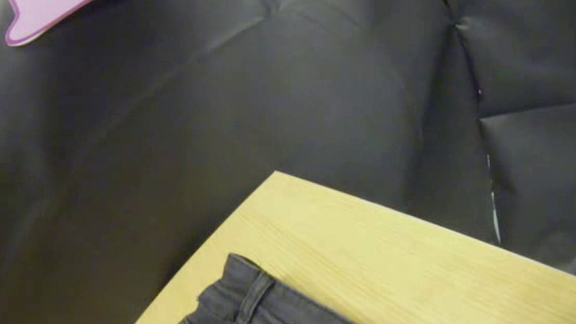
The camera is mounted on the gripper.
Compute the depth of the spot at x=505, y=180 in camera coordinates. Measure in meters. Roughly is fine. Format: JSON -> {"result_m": 0.59}
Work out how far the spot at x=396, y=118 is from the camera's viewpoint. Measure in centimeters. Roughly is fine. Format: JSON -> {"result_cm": 47}
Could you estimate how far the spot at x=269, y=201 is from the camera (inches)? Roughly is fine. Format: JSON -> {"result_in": 14}
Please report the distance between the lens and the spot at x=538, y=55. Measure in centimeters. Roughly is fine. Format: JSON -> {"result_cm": 44}
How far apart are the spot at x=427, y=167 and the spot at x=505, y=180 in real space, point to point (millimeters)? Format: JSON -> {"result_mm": 240}
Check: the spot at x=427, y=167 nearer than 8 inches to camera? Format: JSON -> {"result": false}
